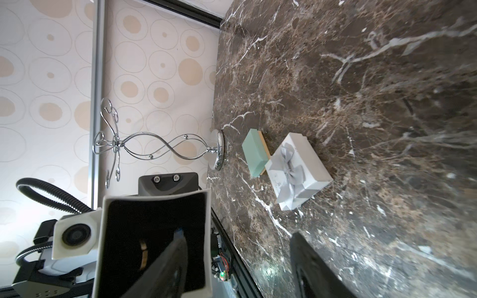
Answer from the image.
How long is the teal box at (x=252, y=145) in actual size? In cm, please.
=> At full length, the teal box at (x=252, y=145) measures close to 8.3 cm.
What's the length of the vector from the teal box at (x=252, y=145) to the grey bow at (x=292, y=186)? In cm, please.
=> The grey bow at (x=292, y=186) lies at a distance from the teal box at (x=252, y=145) of about 14.1 cm.
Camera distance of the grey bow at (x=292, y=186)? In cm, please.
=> In this image, the depth of the grey bow at (x=292, y=186) is roughly 21.4 cm.
